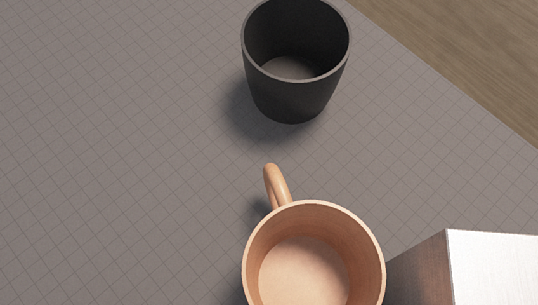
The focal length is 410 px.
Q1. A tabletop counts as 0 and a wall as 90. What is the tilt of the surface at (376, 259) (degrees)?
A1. 87 degrees

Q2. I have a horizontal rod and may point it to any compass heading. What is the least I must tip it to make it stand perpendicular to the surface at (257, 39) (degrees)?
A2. 4 degrees

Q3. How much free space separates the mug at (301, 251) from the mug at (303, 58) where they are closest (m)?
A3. 0.050 m

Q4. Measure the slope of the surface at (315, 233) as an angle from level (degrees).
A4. 82 degrees

